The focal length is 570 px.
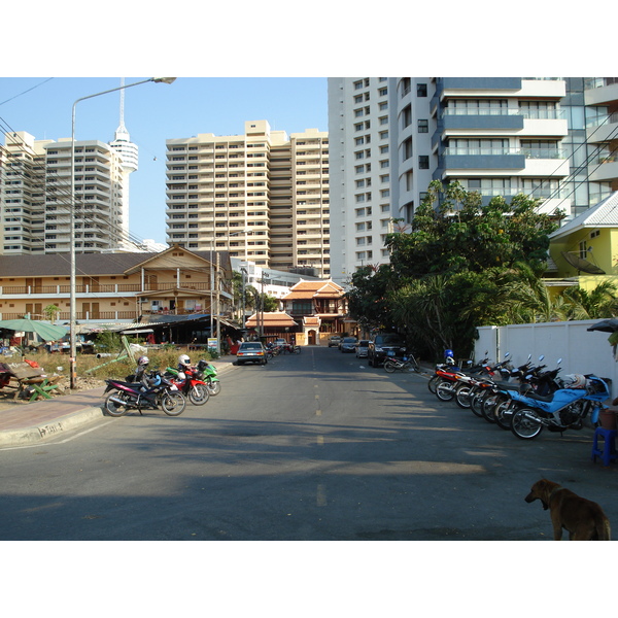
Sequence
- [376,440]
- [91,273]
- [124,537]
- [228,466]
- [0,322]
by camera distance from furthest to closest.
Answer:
[91,273] → [0,322] → [376,440] → [228,466] → [124,537]

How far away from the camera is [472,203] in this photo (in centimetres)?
3181

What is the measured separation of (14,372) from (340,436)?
9795 mm

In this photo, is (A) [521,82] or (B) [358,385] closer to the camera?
(B) [358,385]

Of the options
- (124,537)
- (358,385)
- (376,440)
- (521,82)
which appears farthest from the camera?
(521,82)

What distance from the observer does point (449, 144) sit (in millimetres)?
50250

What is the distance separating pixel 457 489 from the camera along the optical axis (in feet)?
23.0

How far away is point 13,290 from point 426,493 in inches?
2639

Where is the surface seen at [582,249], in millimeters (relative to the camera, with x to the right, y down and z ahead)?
(15522, -3362, 32438)

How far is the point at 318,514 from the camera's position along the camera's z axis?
5980 millimetres

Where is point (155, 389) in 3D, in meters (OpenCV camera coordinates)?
(-3.80, 2.00, 14.10)

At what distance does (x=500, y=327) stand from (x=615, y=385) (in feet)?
34.6

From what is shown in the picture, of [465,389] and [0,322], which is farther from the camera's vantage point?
[0,322]

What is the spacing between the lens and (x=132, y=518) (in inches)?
235

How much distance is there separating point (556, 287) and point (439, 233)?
7322mm

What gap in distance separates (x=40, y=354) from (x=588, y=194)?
4557 centimetres

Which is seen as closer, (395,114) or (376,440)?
(376,440)

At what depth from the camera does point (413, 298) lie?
28.8 m

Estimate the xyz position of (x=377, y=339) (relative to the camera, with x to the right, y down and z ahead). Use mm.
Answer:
(4079, 1809, 34031)

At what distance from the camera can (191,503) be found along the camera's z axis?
21.4 feet

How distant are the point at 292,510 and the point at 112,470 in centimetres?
350

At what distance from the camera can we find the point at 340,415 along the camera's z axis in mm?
13602

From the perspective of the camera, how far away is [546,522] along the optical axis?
5.84 metres
